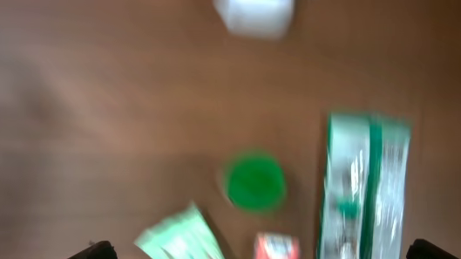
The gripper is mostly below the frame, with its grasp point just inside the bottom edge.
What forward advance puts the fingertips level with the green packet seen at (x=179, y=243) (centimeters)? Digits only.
17.7
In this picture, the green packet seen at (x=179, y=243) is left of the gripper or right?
left
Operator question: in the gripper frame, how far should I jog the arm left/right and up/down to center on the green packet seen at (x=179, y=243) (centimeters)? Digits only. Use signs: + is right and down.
-9.8, 16.1
